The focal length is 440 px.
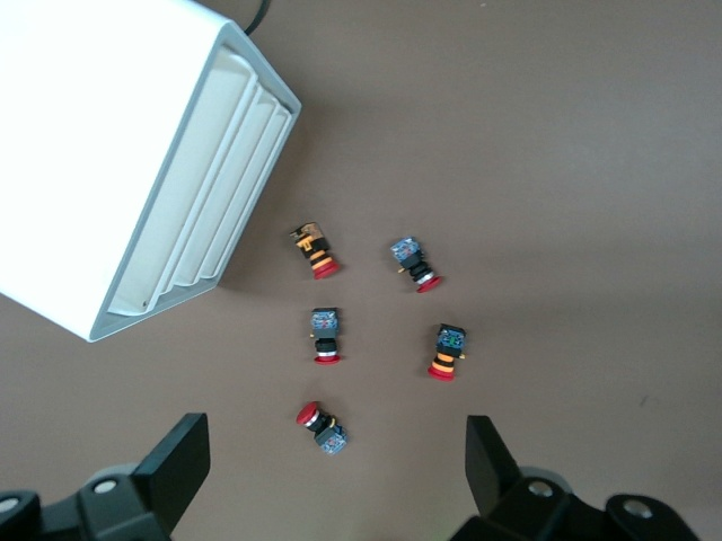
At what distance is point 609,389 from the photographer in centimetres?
64.2

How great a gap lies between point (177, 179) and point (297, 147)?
25.9 centimetres

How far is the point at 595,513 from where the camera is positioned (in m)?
0.103

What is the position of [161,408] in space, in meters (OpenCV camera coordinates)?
(-0.317, 0.209, 0.680)

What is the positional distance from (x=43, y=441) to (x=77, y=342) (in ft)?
0.595

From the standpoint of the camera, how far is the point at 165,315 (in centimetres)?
65.7

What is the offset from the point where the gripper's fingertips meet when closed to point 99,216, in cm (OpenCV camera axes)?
(-20.1, -10.9, 18.3)

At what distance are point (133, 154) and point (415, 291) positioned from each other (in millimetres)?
407

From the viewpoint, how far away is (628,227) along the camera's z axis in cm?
60.7

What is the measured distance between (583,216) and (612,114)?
141 millimetres

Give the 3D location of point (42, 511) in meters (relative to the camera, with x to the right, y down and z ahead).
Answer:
(-0.077, 0.056, 0.104)

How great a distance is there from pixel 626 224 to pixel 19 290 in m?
0.703

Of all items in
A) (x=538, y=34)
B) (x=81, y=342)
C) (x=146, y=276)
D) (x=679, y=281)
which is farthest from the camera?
(x=81, y=342)

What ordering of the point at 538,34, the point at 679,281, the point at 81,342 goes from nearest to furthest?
the point at 538,34 → the point at 679,281 → the point at 81,342

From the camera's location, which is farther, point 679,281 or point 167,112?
point 679,281

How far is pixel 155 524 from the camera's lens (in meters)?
0.086

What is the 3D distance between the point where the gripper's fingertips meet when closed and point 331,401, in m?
0.519

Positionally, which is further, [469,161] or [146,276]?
[469,161]

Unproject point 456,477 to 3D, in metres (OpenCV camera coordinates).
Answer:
(0.142, 0.313, 0.673)

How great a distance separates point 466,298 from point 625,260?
22.9 centimetres

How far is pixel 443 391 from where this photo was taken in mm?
654

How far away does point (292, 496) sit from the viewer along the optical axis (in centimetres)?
69.2

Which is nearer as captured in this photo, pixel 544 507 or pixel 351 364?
pixel 544 507

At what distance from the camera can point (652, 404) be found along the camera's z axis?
0.642 metres

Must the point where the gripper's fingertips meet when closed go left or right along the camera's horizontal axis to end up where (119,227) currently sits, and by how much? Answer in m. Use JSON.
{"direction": "left", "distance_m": 0.186}

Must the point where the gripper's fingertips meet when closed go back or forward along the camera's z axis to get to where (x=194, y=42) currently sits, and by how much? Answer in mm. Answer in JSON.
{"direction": "forward", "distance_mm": 158}

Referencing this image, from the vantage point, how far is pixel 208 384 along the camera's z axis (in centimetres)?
67.0
